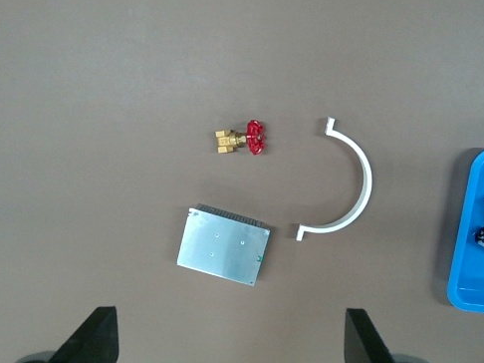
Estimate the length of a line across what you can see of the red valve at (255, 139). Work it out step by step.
True size ~ 5.2 cm
Opposite edges: (255, 120), (255, 155)
Apparent size = 155 - 120 = 35 px
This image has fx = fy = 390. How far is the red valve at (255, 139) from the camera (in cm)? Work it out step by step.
Depth = focal length * true size / apparent size = 390 * 5.2 / 35 = 57.9 cm
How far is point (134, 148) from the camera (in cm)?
62.8
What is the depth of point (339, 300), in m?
0.656
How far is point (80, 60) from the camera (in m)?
0.606
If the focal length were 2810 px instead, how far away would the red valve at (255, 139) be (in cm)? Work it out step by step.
Depth = focal length * true size / apparent size = 2810 * 5.2 / 35 = 417.5 cm
